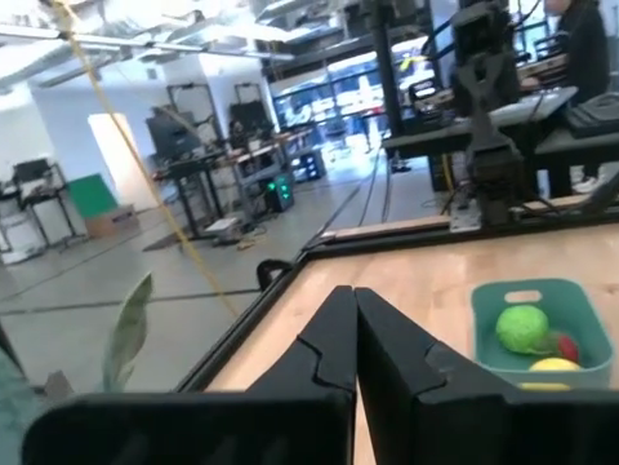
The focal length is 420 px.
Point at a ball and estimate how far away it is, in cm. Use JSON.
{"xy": [524, 320], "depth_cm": 39.4}
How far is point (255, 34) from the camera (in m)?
5.095
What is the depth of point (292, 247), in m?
3.548
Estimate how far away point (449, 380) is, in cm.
6.1
